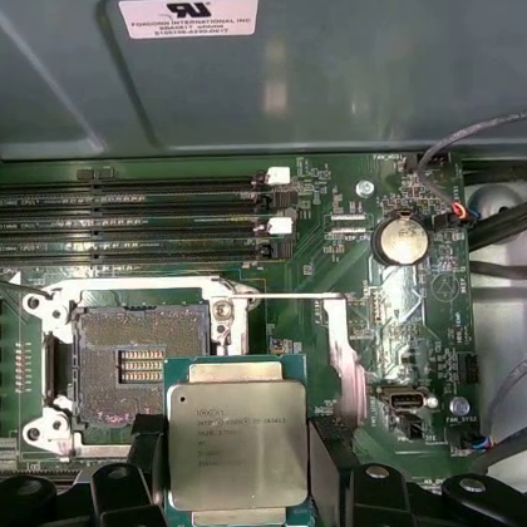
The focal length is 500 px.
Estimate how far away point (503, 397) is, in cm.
22.0
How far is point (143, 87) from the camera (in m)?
0.150
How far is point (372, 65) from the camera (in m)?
0.137
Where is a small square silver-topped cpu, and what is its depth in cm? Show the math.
Position in the image: (237, 434)
Opposite edges: (170, 447), (306, 443)
Size in the image = √((306 − 170)² + (447 − 443)²) = 136 px
Actual size ≈ 3.9 cm
Depth = focal length × actual size ÷ size in the image = 500 × 3.9 ÷ 136 = 14.3 cm
